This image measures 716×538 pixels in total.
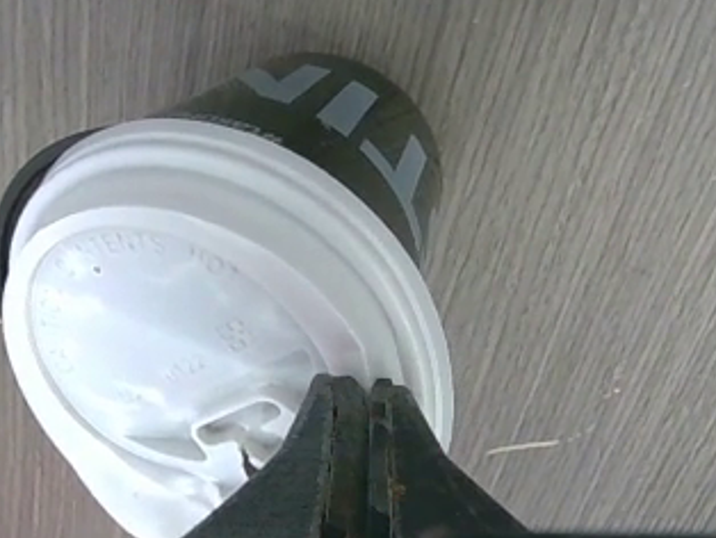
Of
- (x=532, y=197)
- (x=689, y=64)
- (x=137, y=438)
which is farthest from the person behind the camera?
(x=532, y=197)

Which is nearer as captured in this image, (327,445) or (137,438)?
(327,445)

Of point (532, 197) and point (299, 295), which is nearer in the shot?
point (299, 295)

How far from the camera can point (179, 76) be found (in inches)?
10.13

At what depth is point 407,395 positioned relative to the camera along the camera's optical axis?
0.429ft

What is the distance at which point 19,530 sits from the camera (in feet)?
1.224

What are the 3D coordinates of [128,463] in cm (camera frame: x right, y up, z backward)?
(-4.2, -3.6, -16.7)

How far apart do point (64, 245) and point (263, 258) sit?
0.036 m

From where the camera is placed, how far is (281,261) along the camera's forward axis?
0.138m

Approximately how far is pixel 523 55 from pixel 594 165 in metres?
0.035

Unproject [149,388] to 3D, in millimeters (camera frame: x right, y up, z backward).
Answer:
(-37, -21, -159)

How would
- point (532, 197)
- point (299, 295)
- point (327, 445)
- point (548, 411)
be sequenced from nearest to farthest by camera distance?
point (327, 445) → point (299, 295) → point (532, 197) → point (548, 411)

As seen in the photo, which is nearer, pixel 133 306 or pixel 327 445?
pixel 327 445

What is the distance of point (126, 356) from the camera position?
0.157 m

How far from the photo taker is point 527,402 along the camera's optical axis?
0.920ft

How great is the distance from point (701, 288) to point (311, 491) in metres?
0.185

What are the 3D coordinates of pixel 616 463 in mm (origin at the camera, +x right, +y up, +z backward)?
(83, -62, -283)

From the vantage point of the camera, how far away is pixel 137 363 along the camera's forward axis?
0.514ft

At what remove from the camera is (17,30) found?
264mm

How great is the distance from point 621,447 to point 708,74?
0.121m

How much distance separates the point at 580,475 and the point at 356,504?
0.705 ft

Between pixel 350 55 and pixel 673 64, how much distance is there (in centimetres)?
8.4

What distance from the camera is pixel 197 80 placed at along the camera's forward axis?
10.11 inches
